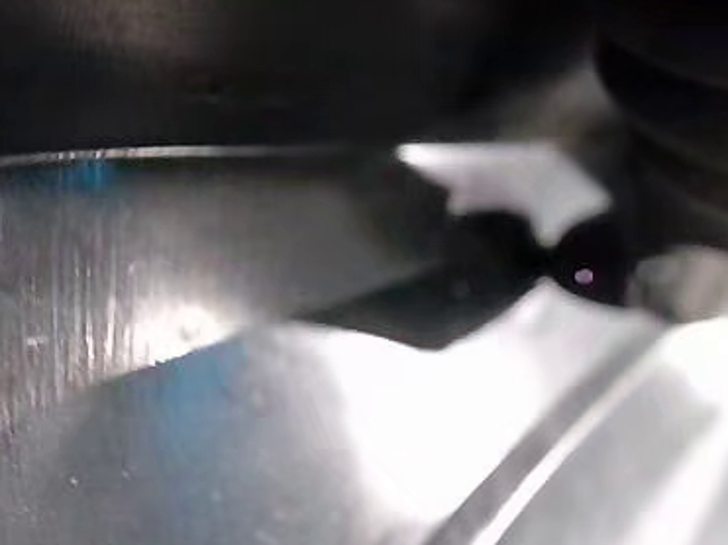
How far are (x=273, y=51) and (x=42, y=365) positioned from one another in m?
0.040

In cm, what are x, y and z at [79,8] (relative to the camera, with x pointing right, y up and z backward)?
(-2.4, 2.2, -5.0)

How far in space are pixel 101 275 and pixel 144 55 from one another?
23 millimetres

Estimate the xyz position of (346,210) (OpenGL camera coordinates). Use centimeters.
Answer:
(-0.2, 0.8, -7.9)

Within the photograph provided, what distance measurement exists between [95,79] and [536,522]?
0.331 feet

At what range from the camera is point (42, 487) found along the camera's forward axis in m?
0.059

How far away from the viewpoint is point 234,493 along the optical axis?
0.239 feet

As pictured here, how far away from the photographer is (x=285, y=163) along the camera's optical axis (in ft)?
0.238

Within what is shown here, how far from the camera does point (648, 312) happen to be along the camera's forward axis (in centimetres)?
9.7

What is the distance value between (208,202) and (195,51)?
1.7 centimetres

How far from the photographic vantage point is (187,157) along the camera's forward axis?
66 millimetres

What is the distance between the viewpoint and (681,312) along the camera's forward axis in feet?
0.298

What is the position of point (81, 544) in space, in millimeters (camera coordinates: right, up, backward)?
(-30, -29, -61)

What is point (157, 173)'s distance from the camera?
0.064m

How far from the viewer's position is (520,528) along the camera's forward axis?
0.106 metres

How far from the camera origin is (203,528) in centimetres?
7.0
